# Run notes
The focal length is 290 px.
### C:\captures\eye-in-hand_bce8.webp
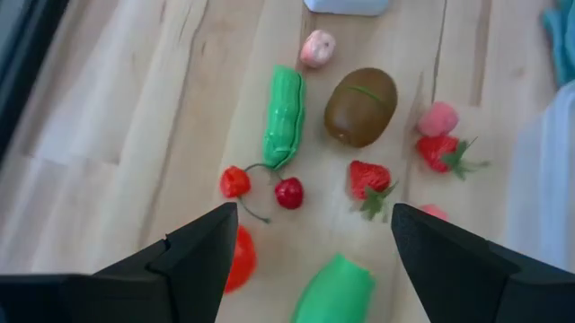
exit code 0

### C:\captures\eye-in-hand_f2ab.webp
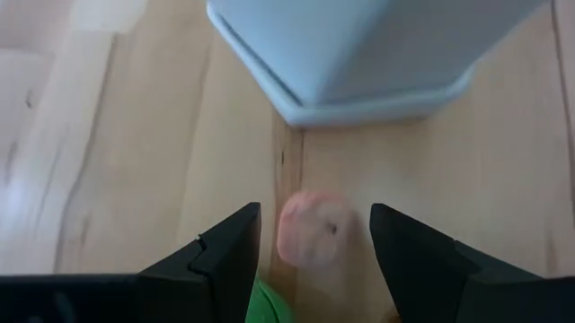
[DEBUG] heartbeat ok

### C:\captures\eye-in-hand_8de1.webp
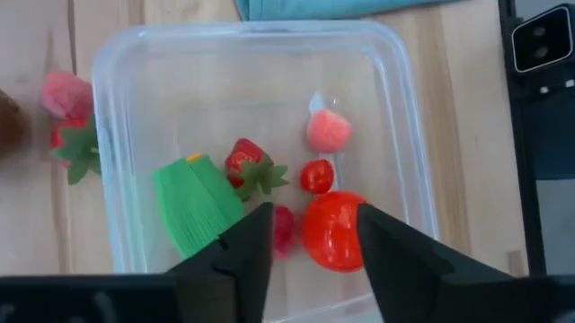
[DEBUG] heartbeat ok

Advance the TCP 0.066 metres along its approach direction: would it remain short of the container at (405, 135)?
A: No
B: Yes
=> B
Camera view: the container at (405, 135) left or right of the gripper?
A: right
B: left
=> A
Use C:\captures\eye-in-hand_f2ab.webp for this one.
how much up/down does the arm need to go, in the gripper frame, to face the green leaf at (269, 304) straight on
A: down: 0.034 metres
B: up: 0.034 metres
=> A
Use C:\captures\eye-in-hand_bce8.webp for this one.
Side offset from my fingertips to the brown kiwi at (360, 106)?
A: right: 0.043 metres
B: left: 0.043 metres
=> A
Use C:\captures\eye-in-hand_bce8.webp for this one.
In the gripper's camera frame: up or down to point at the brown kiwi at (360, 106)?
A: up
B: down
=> A
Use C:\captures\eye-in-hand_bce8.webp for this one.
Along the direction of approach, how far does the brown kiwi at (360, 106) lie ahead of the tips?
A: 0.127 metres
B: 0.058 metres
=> A
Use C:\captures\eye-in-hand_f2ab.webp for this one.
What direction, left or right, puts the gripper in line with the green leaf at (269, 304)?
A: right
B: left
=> B
